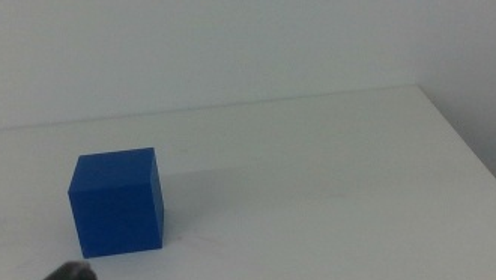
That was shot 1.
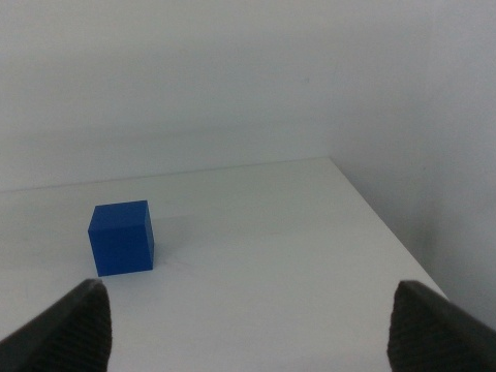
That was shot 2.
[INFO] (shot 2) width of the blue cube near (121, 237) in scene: 2.2 inches.
